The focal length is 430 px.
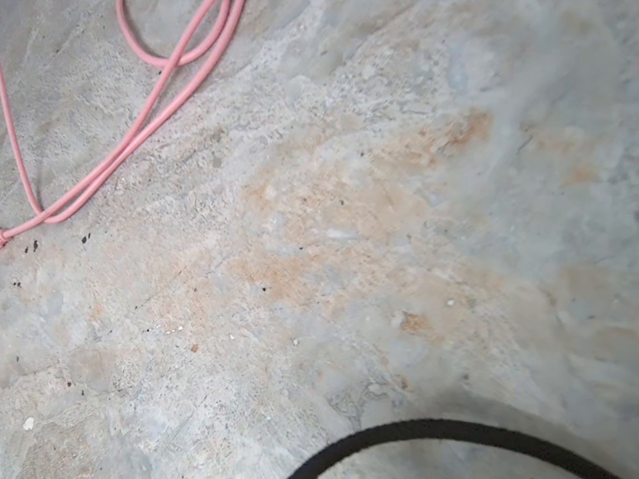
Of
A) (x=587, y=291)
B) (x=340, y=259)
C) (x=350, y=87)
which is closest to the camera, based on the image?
(x=587, y=291)

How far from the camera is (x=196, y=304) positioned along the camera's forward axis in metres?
0.185

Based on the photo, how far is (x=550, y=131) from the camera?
16.1cm

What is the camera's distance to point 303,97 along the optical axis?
0.654 ft

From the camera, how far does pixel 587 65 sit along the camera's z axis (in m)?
0.165

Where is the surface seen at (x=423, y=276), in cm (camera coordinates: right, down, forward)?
(3.2, 1.3, 15.8)

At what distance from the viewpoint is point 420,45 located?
187mm

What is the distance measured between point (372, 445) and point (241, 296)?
0.241 feet

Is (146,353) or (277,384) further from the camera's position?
(146,353)

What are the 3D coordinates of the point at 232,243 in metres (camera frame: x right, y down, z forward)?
(-0.039, 0.002, 0.189)

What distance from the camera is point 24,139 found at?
276mm

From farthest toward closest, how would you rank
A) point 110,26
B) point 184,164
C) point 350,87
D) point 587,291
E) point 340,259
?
1. point 110,26
2. point 184,164
3. point 350,87
4. point 340,259
5. point 587,291

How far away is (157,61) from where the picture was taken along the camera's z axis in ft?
0.765

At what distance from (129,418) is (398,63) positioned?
176 mm

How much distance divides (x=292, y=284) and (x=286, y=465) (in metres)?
0.064

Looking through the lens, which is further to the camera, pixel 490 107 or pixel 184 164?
pixel 184 164

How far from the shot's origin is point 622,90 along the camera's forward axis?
15.9 cm

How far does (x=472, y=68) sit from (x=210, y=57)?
0.379 feet

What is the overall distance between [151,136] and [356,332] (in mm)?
149

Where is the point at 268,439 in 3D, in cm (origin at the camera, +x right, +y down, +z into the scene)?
(-1.8, 7.0, 15.5)

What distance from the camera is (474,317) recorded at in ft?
0.488
